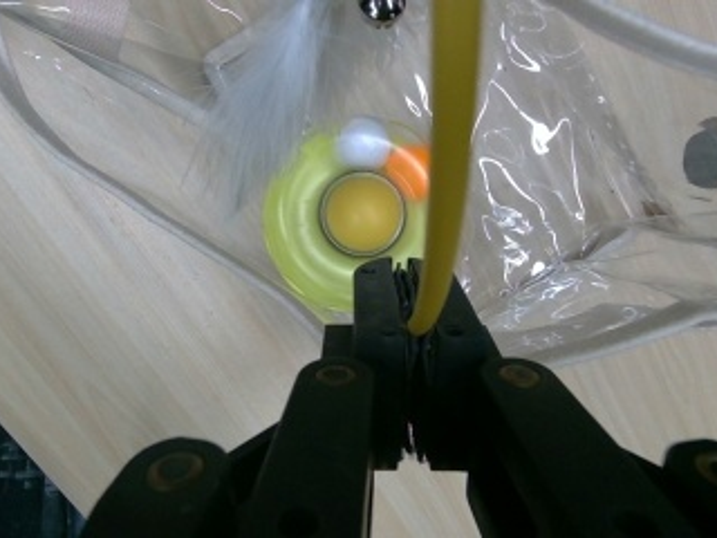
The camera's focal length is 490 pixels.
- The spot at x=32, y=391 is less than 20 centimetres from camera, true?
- nope
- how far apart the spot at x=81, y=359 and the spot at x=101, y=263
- approximately 6.8 centimetres
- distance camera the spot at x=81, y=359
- approximately 32.4 centimetres
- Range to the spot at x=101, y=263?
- approximately 31.2 centimetres
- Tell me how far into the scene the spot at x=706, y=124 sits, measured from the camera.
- approximately 32.9 centimetres
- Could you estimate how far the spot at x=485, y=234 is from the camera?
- approximately 32.9 centimetres
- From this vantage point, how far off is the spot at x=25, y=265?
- approximately 30.8 centimetres
